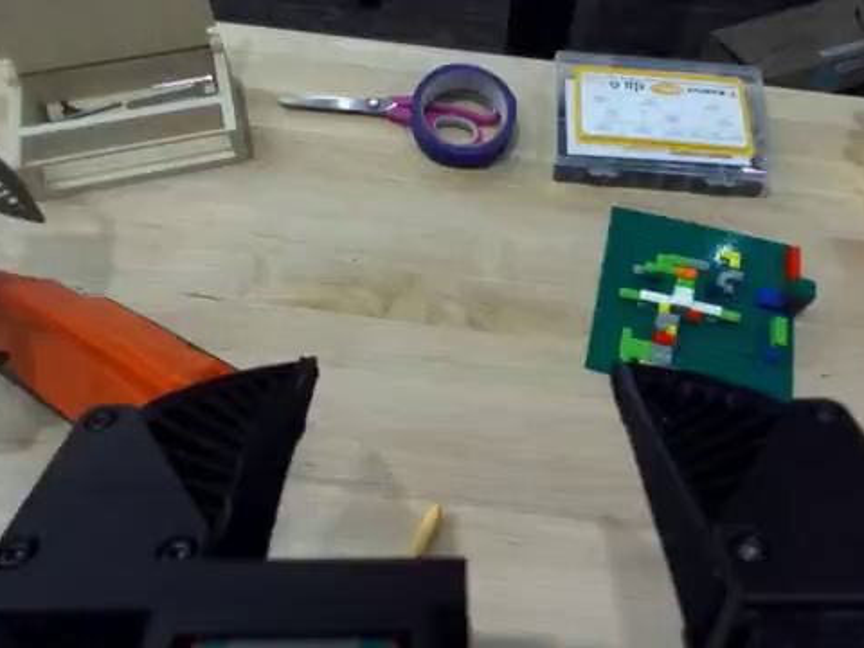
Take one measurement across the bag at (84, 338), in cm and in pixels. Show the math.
Real span ~ 8.5 cm
Edge pixels: (50, 408), (105, 299)
Span in pixels = sqrt((105 - 50)**2 + (408 - 299)**2) = 122 px
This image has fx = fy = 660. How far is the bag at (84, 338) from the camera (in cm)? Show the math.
Depth = focal length * real span / span in pixels = 660 * 8.5 / 122 = 46.0 cm
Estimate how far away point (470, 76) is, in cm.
61.5
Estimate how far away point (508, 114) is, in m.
0.596
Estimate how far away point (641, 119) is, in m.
0.586
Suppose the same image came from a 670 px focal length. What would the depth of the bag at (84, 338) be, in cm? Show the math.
Depth = focal length * real span / span in pixels = 670 * 8.5 / 122 = 46.7 cm
